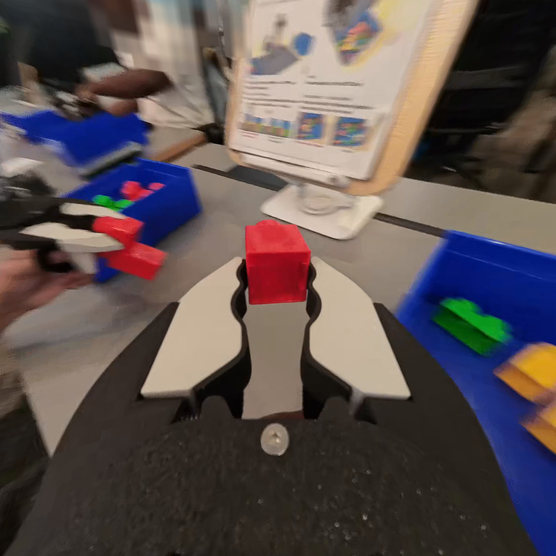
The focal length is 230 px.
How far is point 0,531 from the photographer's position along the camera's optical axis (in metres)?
0.28

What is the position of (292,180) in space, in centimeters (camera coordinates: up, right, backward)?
(22.0, 3.4, -52.9)

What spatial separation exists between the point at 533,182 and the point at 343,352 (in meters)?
2.39

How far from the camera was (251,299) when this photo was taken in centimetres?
12.2

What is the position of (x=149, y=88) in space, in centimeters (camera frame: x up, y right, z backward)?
(91.0, -61.6, -111.8)

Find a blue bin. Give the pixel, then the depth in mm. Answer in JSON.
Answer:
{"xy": [487, 270], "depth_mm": 269}

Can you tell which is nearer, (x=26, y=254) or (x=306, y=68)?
(x=26, y=254)

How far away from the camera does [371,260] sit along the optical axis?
0.40 metres

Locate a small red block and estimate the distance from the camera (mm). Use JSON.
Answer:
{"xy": [276, 264], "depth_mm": 114}

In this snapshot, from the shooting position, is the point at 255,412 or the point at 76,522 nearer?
the point at 76,522

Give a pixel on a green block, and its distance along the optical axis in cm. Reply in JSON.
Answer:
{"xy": [469, 327], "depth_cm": 27.2}

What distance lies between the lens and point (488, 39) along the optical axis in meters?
1.06

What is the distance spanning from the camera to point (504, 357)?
26.8cm

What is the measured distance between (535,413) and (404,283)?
0.618 feet

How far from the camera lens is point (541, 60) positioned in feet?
3.40

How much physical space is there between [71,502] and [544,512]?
32.9 cm

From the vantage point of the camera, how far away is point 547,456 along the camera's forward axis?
0.21m

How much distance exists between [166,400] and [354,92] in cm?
38.8

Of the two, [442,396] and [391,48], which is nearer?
[442,396]

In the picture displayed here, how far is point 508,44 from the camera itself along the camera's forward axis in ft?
3.43
